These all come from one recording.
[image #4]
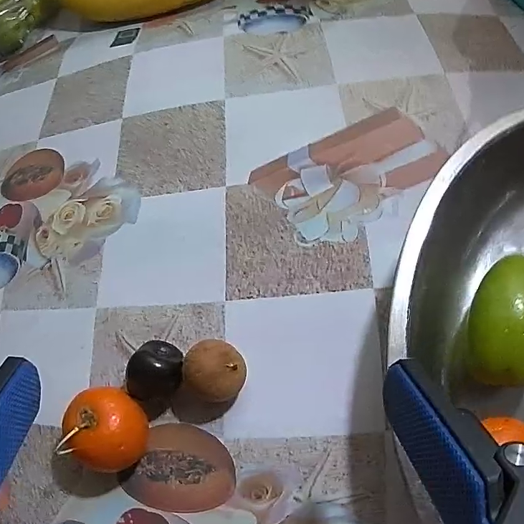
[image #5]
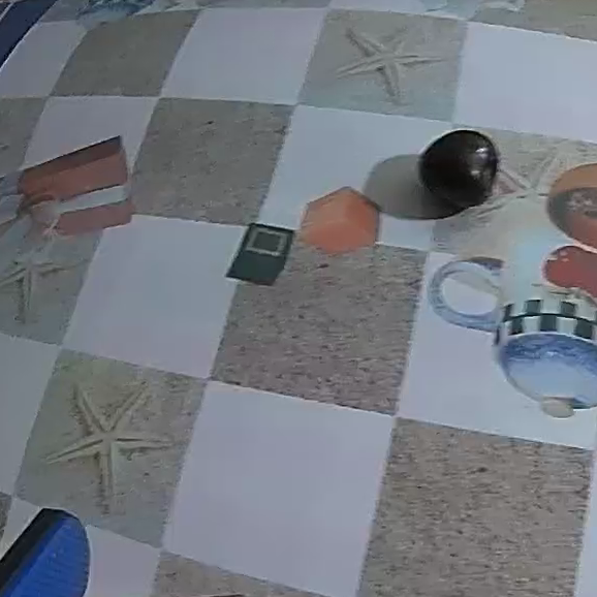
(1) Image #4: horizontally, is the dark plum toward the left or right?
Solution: left
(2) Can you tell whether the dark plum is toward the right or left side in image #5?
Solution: right
